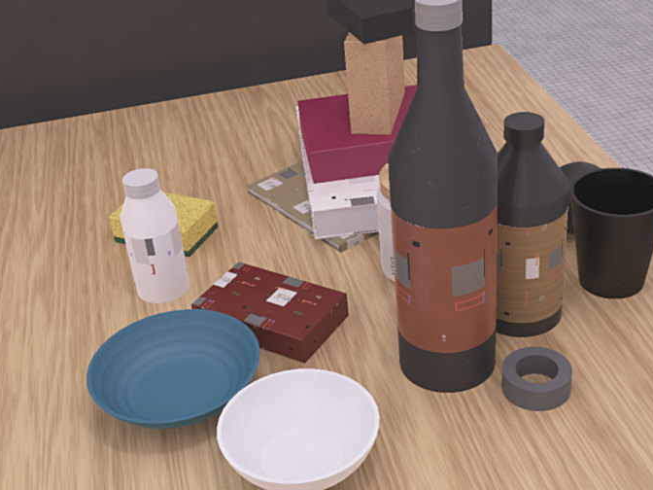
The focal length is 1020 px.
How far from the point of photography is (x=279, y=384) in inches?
29.97

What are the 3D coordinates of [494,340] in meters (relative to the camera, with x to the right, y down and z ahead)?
(0.129, 0.073, 0.783)

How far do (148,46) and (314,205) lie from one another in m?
0.451

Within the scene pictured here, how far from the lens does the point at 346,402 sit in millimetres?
751

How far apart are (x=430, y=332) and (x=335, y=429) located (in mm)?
100

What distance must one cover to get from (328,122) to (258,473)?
41.2 centimetres

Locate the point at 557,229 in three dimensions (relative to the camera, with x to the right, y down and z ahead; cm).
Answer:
(17.7, -1.2, 78.2)

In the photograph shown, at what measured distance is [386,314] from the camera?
0.870 m

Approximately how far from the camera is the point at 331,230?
0.958 metres

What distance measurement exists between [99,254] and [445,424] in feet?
1.329

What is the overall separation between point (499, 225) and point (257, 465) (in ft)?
0.836

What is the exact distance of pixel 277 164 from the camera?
1105mm

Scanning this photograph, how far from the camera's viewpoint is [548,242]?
0.782 m

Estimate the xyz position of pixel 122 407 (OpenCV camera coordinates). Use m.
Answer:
(-0.157, 0.125, 0.784)

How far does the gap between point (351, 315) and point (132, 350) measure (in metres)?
0.186

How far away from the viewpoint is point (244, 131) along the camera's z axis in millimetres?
1177

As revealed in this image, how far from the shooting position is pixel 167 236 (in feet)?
2.887

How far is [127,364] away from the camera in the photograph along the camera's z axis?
0.824m
